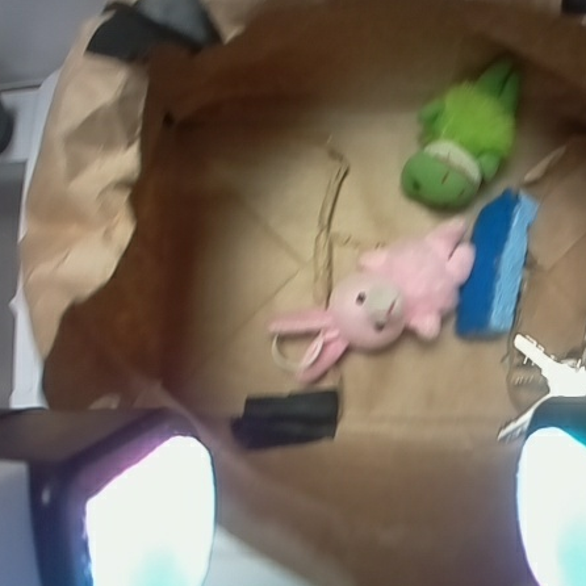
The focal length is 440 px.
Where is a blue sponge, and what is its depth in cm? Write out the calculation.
Location: (494, 266)
Edges: (480, 339), (511, 188)
Size in the image = √((511 - 480)² + (339 - 188)²) = 154 px
Physical size ≈ 7.7 cm
Depth = focal length × physical size / size in the image = 440 × 7.7 / 154 = 22.0 cm
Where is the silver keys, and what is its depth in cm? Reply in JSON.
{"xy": [561, 376], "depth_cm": 22.8}
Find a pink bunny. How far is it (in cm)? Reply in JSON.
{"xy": [381, 305], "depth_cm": 19.5}
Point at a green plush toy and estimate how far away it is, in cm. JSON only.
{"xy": [456, 146], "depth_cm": 21.7}
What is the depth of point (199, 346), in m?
0.232
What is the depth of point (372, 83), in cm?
23.7
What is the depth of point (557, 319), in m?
0.237
